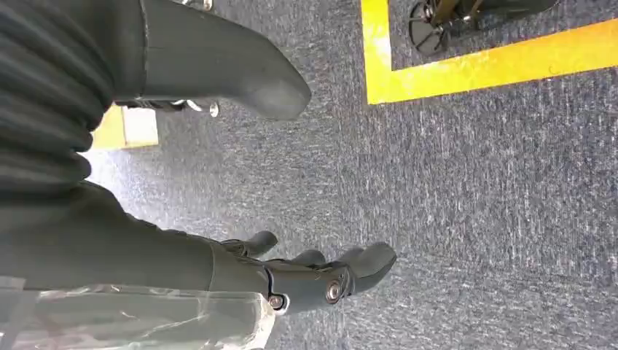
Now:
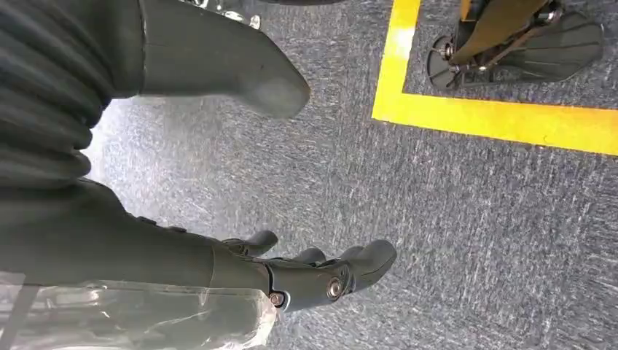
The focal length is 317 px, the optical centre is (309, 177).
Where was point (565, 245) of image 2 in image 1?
[606, 170]
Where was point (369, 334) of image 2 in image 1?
[424, 326]
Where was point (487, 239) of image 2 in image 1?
[520, 189]
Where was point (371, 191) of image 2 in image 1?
[387, 176]
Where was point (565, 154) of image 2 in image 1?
[576, 79]
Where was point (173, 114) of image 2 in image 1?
[172, 160]
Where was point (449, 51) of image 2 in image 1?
[428, 12]
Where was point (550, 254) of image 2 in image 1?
[593, 184]
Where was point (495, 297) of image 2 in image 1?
[547, 247]
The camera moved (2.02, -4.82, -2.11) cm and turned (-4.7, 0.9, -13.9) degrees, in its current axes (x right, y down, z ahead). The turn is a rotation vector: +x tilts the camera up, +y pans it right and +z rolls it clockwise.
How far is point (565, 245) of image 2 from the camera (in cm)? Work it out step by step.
Match in image 1: (606, 170)
Lens distortion: small
With the camera's turn undone = (606, 170) rotated by (4.7, -0.9, 13.9) degrees = (592, 214)
Shift in y = 214 - 245 = -31 px
Pixels from centre = 214 - 177 = 37 px
Depth = (focal length · move down - pixels from centre · move ahead) / shift = (317 · (-4.82) - 37 · (-2.11)) / (-31) = (-1527.94 - (-78.07)) / (-31) = -1449.87 / (-31) = 46.8 cm
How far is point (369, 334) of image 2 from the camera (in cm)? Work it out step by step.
Match in image 1: (424, 326)
Lens distortion: small
With the camera's turn undone = (424, 326) rotated by (4.7, -0.9, 13.9) degrees = (380, 316)
Shift in y = 316 - 334 = -18 px
Pixels from centre = 316 - 177 = 139 px
Depth = (focal length · move down - pixels from centre · move ahead) / shift = (317 · (-4.82) - 139 · (-2.11)) / (-18) = (-1527.94 - (-293.29)) / (-18) = -1234.65 / (-18) = 68.6 cm
